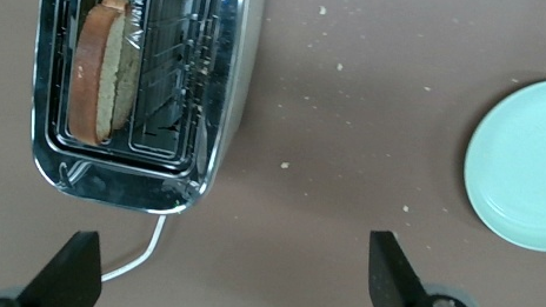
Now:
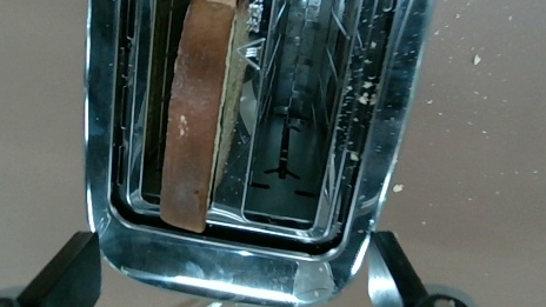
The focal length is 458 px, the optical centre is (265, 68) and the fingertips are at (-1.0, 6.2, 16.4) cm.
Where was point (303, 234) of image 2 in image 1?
[168, 159]
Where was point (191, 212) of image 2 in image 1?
[86, 128]
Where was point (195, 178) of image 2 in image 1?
[88, 105]
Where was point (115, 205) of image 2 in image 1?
[50, 137]
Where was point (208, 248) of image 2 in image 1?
[107, 167]
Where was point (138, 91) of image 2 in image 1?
[67, 62]
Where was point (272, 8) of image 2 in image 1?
[146, 13]
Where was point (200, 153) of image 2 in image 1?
[90, 89]
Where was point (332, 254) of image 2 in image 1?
[186, 173]
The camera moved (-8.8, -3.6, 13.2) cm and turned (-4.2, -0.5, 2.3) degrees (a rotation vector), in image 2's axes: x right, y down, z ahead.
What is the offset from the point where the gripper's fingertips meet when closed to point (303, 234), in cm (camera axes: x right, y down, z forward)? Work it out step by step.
In image 1: (168, 159)
Lens distortion: small
Without the rotation = (168, 159) rotated by (4.2, 0.5, -2.3) degrees = (176, 128)
Shift in x = 176 - 303 = -127 px
Pixels from centre = 176 - 265 = -89 px
Depth = (focal length × move right - pixels from centre × move ahead) / shift = (458 × (-8.8) - (-89) × 13.2) / (-127) = (-4030.4 - (-1174.8)) / (-127) = -2855.6 / (-127) = 22.5 cm
Right of the camera = (x - centre x) × depth / focal length = (303 - 265) × 22.5 / 458 = 1.9 cm
Down from the camera = (y - centre y) × depth / focal length = (234 - 68) × 22.5 / 458 = 8.2 cm
From the fingertips = (right, down, depth) - fingertips = (1.9, 8.2, 22.5) - (-1.0, 6.2, 16.4) = (2.9, 2.0, 6.1) cm
Between the fingers? no
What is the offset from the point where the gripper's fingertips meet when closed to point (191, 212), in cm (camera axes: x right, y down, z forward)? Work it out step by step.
In image 1: (86, 128)
Lens distortion: small
Without the rotation = (86, 128) rotated by (4.2, 0.5, -2.3) degrees = (94, 101)
Shift in y = 101 - 212 = -111 px
Pixels from centre = 101 - 68 = 33 px
Depth = (focal length × move down - pixels from centre × move ahead) / shift = (458 × (-3.6) - 33 × 13.2) / (-111) = (-1648.8 - 435.6) / (-111) = -2084.4 / (-111) = 18.8 cm
Right of the camera = (x - centre x) × depth / focal length = (191 - 265) × 18.8 / 458 = -3.0 cm
Down from the camera = (y - centre y) × depth / focal length = (212 - 68) × 18.8 / 458 = 5.9 cm
From the fingertips = (right, down, depth) - fingertips = (-3.0, 5.9, 18.8) - (-1.0, 6.2, 16.4) = (-2.0, -0.3, 2.4) cm
Between the fingers? no
